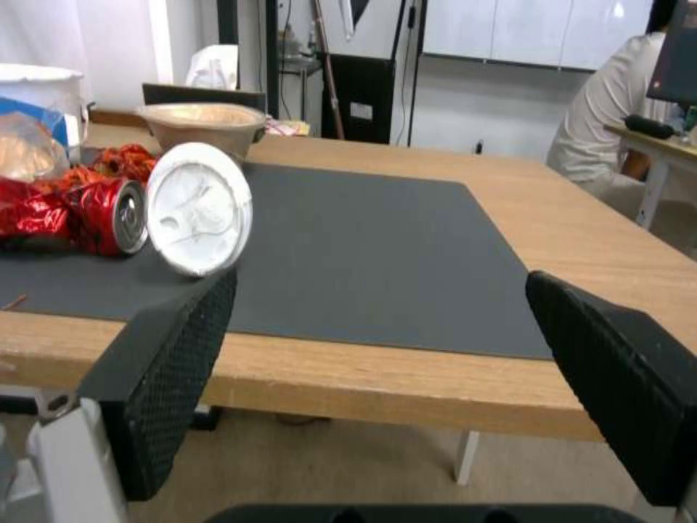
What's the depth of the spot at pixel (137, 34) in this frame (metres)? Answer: 0.71 metres
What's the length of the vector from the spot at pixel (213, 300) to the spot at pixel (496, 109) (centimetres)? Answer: 309 centimetres
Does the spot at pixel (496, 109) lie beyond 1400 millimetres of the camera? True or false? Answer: True
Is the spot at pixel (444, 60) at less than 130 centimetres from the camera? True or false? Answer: False
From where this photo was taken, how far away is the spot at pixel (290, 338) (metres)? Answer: 0.26 metres
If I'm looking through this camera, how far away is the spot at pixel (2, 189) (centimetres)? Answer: 31 centimetres
